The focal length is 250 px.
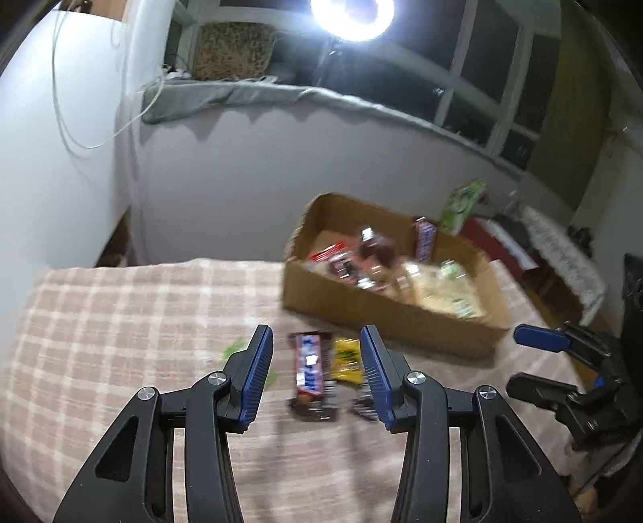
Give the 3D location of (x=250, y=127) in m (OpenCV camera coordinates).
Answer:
(-0.164, -0.348, 0.528)

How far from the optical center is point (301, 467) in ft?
0.455

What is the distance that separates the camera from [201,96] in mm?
431

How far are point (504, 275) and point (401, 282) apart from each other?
12.33 inches

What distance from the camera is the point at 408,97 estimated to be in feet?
3.976

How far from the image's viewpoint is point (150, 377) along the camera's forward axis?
159mm

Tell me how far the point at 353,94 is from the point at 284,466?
153.3cm

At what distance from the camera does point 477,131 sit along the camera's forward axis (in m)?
1.450

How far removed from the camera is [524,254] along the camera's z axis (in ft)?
2.306

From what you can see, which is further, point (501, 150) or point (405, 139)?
point (501, 150)

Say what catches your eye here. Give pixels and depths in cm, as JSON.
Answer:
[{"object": "green pack", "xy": [462, 205], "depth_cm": 80.4}, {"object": "yellow packet", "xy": [348, 358], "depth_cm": 21.2}, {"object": "cardboard box", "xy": [362, 310], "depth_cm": 22.0}]

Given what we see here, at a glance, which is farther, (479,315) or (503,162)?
(503,162)

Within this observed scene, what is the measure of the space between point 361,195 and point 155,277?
651mm

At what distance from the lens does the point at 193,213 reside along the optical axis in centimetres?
63.4

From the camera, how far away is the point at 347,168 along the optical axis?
673mm

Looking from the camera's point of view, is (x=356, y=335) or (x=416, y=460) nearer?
(x=416, y=460)

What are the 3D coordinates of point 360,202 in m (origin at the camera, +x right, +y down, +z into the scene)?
(0.060, -0.090, 0.333)

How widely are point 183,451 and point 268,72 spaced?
4.235 ft
